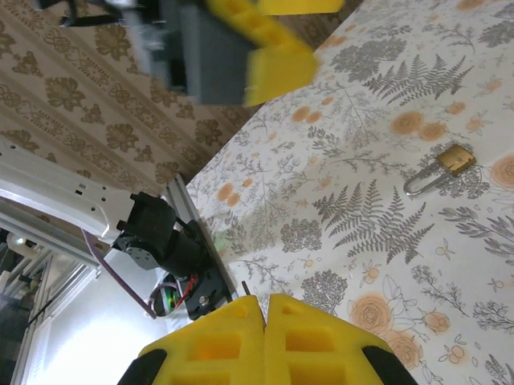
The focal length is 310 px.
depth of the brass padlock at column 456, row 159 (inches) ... 13
